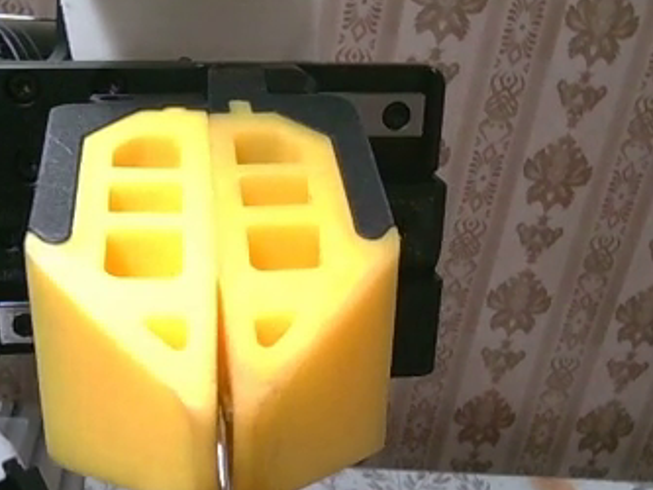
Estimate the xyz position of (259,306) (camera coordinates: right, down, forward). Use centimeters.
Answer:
(-0.8, 0.8, 9.2)

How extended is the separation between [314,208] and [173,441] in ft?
0.13

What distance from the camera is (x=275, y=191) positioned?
0.377 feet

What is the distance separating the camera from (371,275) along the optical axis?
0.10 meters

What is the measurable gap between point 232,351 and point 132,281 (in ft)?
0.06

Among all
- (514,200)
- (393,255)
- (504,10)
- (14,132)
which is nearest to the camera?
(393,255)

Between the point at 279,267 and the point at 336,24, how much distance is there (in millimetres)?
578

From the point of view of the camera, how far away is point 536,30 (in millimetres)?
686

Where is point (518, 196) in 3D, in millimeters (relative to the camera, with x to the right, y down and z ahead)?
(179, -44, 739)

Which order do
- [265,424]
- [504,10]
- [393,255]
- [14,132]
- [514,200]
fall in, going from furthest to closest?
[514,200] > [504,10] > [14,132] > [393,255] > [265,424]

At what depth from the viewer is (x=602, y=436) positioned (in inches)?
33.89

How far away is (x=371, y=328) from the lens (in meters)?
0.10

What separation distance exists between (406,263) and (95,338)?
86mm

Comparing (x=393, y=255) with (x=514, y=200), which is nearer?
(x=393, y=255)

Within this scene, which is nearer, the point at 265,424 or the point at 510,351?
the point at 265,424

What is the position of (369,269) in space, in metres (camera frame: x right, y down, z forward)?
(0.005, 0.003, 0.100)

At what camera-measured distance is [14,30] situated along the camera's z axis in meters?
0.28

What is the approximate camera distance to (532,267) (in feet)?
2.52

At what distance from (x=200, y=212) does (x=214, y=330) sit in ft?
0.07

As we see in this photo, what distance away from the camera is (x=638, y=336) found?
82.0 cm

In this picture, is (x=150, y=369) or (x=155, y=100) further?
(x=155, y=100)

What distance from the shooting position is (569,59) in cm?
70.0

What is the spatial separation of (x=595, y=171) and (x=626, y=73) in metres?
0.09
